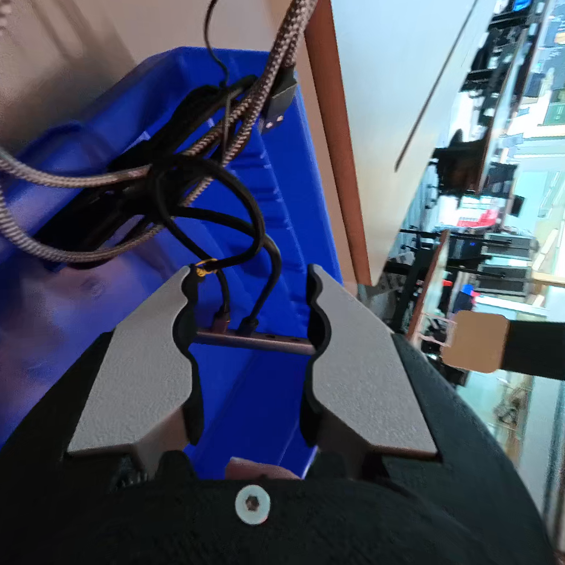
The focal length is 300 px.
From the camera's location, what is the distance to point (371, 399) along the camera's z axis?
0.073 meters

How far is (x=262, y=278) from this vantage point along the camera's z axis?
0.272 metres

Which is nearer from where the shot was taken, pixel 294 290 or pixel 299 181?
pixel 299 181

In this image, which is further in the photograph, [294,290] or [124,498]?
[294,290]

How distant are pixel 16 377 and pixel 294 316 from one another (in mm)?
224

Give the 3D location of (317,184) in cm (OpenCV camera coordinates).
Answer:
(1.8, -5.4, 17.2)

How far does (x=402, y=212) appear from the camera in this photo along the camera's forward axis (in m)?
0.696

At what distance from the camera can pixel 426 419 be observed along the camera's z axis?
0.070m

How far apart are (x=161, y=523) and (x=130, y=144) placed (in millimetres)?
139

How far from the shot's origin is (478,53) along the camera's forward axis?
3537 mm

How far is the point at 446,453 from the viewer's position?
2.51 inches

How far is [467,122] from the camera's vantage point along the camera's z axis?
14.634 ft

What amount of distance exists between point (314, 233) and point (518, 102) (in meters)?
4.303

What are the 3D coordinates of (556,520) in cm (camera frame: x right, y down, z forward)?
(405.2, 356.9, 486.9)

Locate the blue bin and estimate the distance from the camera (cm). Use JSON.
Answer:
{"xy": [8, 323], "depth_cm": 13.9}

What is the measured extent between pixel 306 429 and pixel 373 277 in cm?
56.1

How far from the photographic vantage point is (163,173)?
11.7cm

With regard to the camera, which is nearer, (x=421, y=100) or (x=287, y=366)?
(x=287, y=366)
